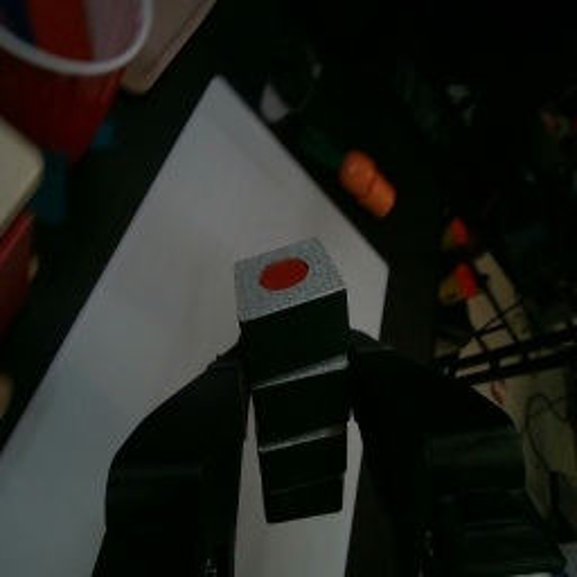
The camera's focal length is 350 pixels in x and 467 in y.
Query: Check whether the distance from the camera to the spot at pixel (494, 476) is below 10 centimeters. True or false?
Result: True.
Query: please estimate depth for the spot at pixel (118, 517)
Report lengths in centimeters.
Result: 6.8
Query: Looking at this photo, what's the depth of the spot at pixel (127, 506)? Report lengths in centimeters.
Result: 6.8
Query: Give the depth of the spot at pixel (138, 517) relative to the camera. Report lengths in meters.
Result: 0.069
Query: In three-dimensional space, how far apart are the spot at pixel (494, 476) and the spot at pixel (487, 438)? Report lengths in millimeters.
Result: 6
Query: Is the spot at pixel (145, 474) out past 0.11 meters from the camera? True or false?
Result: False.
